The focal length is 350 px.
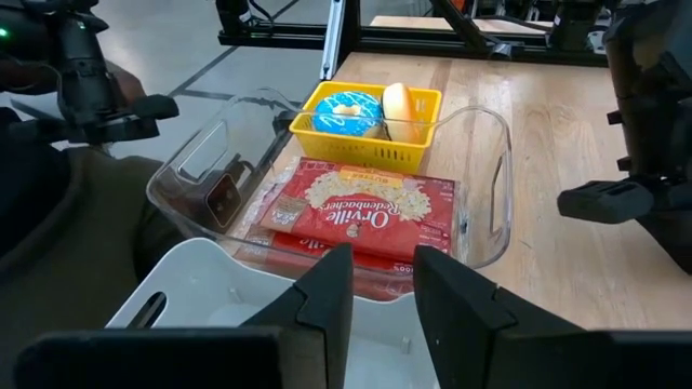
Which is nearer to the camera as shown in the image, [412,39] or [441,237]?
[441,237]

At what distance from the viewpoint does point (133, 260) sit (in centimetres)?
59.5

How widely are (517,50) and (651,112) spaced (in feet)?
1.158

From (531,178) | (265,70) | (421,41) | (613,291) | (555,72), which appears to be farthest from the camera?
(265,70)

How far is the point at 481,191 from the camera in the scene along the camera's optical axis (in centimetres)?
37.1

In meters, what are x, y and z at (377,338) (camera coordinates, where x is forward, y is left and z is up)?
(0.260, -0.022, -0.107)

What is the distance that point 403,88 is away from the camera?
37.8 centimetres

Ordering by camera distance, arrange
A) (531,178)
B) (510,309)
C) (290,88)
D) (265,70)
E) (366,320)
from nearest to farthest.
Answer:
(510,309), (366,320), (531,178), (290,88), (265,70)

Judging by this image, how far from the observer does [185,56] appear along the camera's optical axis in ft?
8.776

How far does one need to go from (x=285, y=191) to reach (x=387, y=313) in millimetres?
153

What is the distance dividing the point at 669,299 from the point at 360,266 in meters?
0.246

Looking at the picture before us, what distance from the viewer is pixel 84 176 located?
0.606m

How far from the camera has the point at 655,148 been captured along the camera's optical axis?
0.842ft

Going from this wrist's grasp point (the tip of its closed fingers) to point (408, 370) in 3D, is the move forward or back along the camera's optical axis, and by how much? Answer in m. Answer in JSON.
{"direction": "forward", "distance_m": 0.140}

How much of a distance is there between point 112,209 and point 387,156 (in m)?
0.510

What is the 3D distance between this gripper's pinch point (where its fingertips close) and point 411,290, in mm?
174

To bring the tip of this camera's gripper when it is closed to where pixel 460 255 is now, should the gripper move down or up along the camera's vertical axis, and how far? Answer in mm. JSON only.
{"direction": "down", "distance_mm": 29}

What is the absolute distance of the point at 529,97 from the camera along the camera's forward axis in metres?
0.490

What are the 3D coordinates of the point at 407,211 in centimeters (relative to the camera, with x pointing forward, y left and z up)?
(30.2, -5.1, -1.3)

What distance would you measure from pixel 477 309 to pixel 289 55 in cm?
270.4

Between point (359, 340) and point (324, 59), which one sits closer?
point (359, 340)

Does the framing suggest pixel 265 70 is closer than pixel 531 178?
No

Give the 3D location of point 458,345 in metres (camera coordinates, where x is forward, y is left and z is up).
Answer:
(0.072, -0.023, -0.031)

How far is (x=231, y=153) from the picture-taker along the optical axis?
35.7cm

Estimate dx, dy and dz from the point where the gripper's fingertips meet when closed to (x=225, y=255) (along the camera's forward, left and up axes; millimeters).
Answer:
(144, 99, -25)

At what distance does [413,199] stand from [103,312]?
1.661 feet

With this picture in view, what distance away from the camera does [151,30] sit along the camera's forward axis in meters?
3.145
